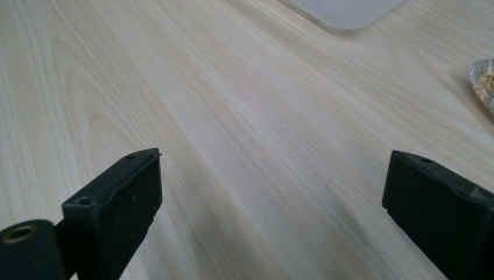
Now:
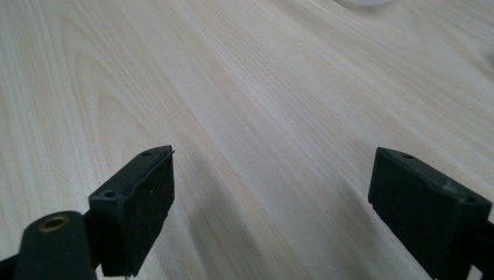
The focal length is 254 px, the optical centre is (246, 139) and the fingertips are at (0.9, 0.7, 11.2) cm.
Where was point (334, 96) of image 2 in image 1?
[317, 113]
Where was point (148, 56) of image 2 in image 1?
[139, 76]
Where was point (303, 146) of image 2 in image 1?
[288, 162]
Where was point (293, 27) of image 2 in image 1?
[277, 49]
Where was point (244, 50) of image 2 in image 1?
[231, 71]
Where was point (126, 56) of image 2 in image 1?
[117, 76]
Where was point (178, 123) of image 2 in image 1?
[168, 140]
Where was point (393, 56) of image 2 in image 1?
[370, 76]
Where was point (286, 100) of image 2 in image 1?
[271, 118]
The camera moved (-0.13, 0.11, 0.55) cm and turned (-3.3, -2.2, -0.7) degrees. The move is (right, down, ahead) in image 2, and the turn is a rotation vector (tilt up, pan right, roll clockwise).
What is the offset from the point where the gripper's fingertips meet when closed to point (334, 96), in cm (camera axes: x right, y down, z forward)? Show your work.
Match in image 1: (317, 113)
Lens distortion: small
Corrected for the turn = (317, 113) rotated by (3.3, 2.2, 0.7) degrees = (329, 99)
Shift in x = 329 - 334 = -5 px, too small to triangulate
Depth by eye ≈ 13.4 cm
Right of the camera = (x - centre x) × depth / focal length = (334 - 246) × 13.4 / 254 = 4.6 cm
Down from the camera = (y - centre y) × depth / focal length = (96 - 139) × 13.4 / 254 = -2.3 cm
Offset = (right, down, depth) - fingertips = (4.6, -2.3, 13.4) - (0.9, 0.7, 11.2) = (3.7, -3.0, 2.2) cm
Between the fingers? no
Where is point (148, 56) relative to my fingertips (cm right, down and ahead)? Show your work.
Match in image 1: (139, 76)
Lens distortion: small
Corrected for the turn = (139, 76) rotated by (3.3, 2.2, 0.7) degrees = (150, 60)
Shift in y = 60 - 56 = 4 px, too small to triangulate
Depth by eye ≈ 15.5 cm
Right of the camera = (x - centre x) × depth / focal length = (148 - 246) × 15.5 / 254 = -6.0 cm
Down from the camera = (y - centre y) × depth / focal length = (56 - 139) × 15.5 / 254 = -5.1 cm
Offset = (right, down, depth) - fingertips = (-6.0, -5.1, 15.5) - (0.9, 0.7, 11.2) = (-6.9, -5.8, 4.3) cm
Between the fingers? no
